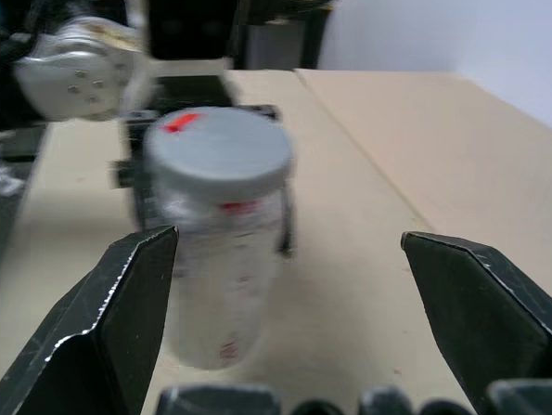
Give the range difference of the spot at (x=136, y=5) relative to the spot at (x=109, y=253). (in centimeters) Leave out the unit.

8.0

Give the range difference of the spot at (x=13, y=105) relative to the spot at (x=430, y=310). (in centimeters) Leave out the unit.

13.8

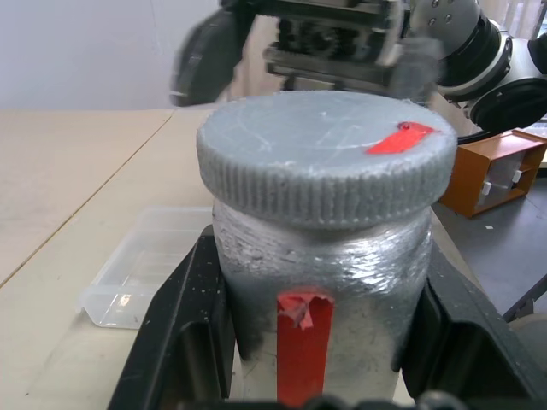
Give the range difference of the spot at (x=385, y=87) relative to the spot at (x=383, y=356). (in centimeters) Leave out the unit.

7.0

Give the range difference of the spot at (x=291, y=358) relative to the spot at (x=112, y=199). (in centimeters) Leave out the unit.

-31.5

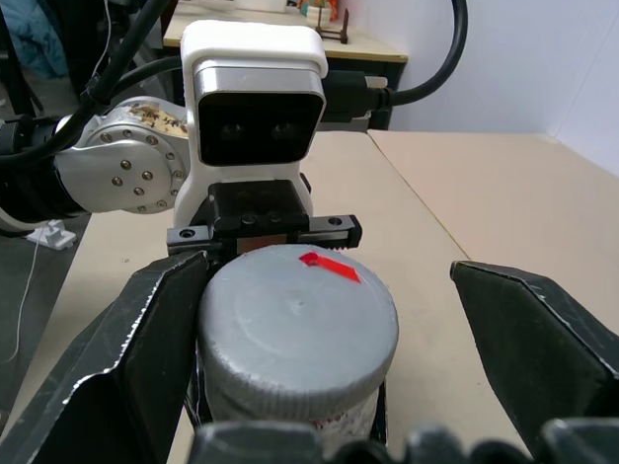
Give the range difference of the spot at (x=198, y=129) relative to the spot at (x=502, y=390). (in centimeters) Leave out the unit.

4.6

